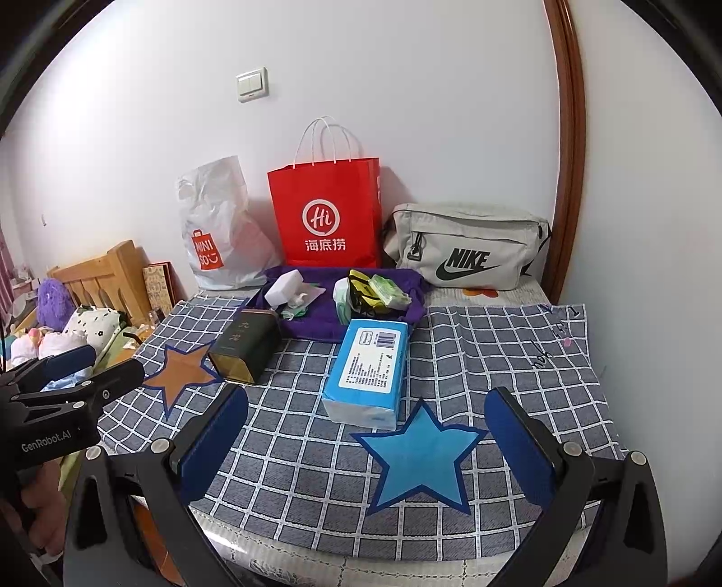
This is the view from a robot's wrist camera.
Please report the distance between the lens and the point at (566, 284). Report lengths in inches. Approximately 25.2 inches.
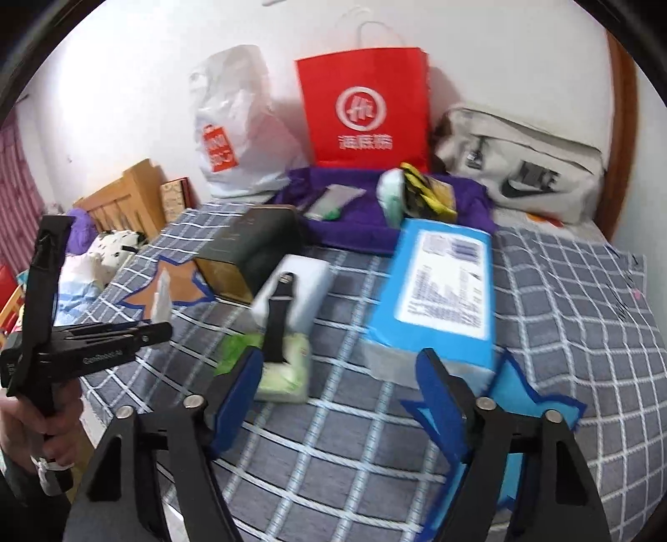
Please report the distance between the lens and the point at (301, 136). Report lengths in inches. Approximately 20.8 inches.
